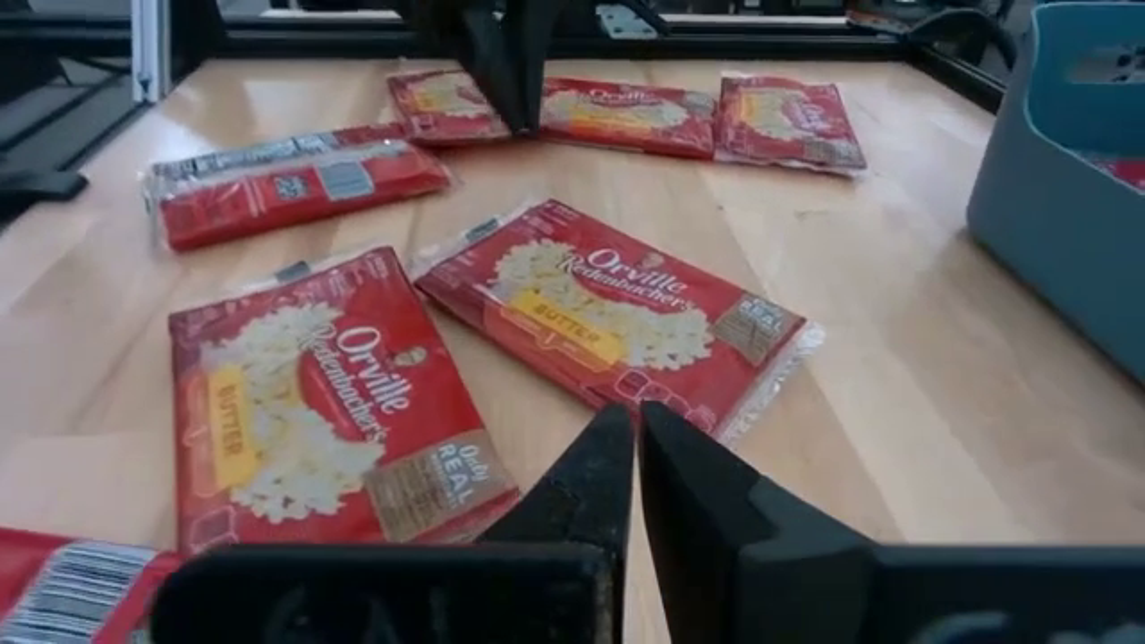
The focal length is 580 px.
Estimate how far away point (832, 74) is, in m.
0.566
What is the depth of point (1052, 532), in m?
0.202
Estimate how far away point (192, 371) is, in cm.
23.0
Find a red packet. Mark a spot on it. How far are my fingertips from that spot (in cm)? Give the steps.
Where the fingertips would meet: pixel (631, 423), depth ≈ 10.9 cm
Red packet: pixel (780, 122), depth ≈ 43.5 cm
Ahead = object depth − fingertip depth = 43.5 − 10.9 = 32.6 cm
Right of the fingertips ≈ 14.5 cm
Down from the fingertips ≈ -17.2 cm
Total distance = √(ahead² + right² + down²) = √(32.6² + 14.5² + (-17.2)²) = 39.6 cm
